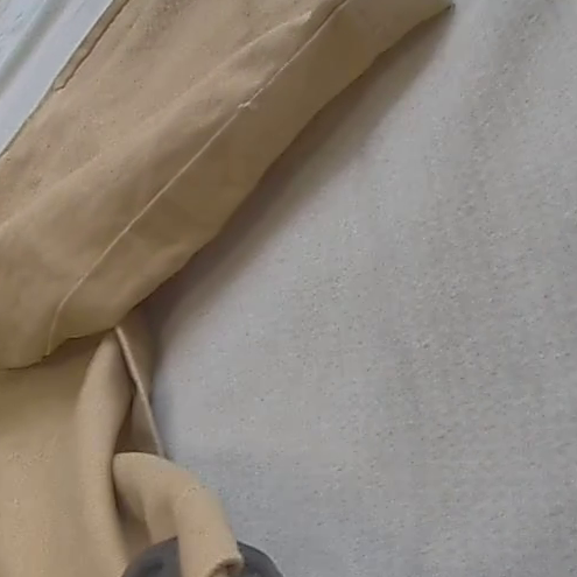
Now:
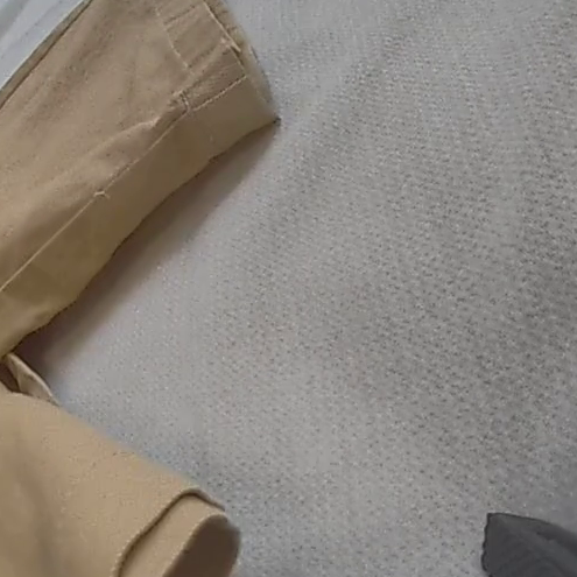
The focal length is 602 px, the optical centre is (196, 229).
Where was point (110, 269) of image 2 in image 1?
[252, 195]
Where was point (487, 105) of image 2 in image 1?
out of view
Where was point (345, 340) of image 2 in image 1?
out of view
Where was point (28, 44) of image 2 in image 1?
out of view
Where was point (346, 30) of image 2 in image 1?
out of view
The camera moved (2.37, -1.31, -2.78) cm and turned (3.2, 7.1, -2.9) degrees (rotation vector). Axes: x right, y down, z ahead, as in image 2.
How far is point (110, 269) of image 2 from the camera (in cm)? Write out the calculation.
Match in image 1: (252, 195)
Lens distortion: small
Without the rotation = (252, 195) rotated by (-3.2, -7.1, 2.9) degrees = (178, 230)
Parallax in x = 178 - 110 = 68 px
Pixels from centre = 178 - 196 = -18 px
Depth = (focal length * move right - pixels from centre * move ahead) / parallax = (602 * 2.37 - (-18) * (-2.78)) / 68 = (1426.74 - 50.04) / 68 = 1376.7 / 68 = 20.2 cm
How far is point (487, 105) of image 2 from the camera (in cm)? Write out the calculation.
Match in image 1: out of view, so can't triangulate
Estimated depth ~ 12.4 cm
